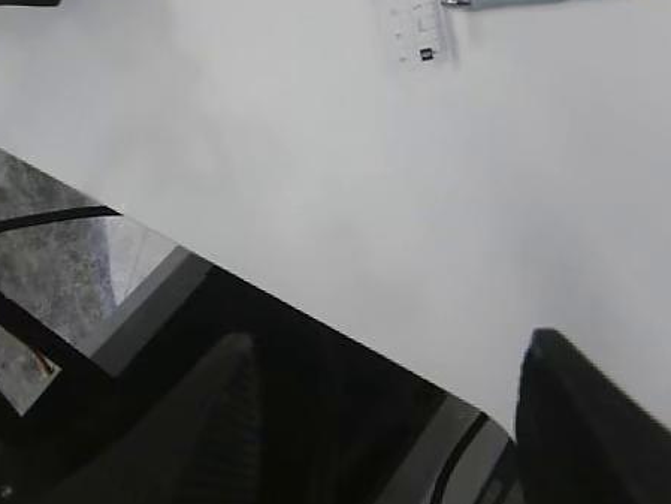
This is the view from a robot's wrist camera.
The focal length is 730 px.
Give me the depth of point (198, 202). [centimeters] 37.1 centimeters
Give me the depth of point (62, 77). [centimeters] 38.2 centimeters
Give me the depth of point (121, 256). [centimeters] 132.6 centimeters
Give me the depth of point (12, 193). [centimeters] 139.2 centimeters
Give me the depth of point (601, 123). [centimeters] 29.9 centimeters
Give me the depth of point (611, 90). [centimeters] 29.4 centimeters
